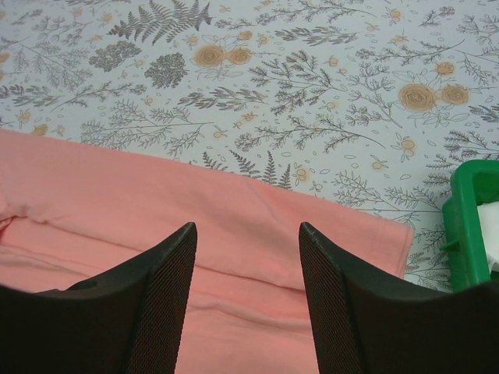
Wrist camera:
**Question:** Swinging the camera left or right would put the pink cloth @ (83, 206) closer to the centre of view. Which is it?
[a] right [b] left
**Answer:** [b] left

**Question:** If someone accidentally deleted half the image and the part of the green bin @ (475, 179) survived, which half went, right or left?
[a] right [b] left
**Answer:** [b] left

